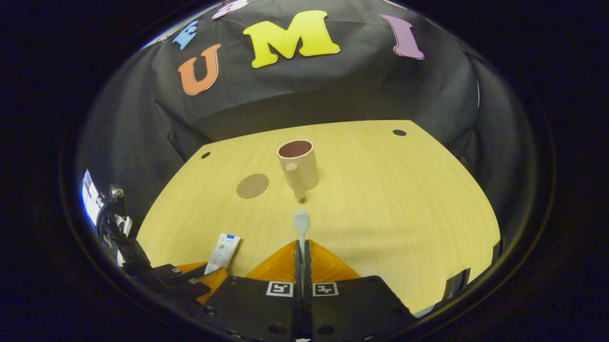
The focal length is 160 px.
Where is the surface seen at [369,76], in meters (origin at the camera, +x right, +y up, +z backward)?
(0.238, 0.417, -0.416)

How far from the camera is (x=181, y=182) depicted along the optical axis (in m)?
0.45

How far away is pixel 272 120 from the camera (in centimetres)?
60.5

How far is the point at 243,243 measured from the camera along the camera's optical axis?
24.0 centimetres

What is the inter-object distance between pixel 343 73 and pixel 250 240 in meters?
0.64

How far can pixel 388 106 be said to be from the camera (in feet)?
1.64

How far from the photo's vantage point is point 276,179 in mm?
373

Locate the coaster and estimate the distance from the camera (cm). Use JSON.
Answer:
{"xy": [253, 185], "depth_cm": 36.6}

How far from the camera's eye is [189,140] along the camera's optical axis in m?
0.67

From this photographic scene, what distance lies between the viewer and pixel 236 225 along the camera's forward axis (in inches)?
10.84

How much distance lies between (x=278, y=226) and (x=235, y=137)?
0.59 meters

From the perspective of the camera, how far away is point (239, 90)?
1.656ft

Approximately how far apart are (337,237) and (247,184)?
26.8 centimetres

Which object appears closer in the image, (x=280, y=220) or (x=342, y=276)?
(x=342, y=276)

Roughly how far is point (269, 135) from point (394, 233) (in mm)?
577

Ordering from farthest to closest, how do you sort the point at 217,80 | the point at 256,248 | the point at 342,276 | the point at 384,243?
1. the point at 217,80
2. the point at 256,248
3. the point at 384,243
4. the point at 342,276

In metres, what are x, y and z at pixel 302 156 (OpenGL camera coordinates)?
(-0.005, 0.038, -0.275)

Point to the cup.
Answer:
[299, 166]

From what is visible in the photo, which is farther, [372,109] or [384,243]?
[372,109]
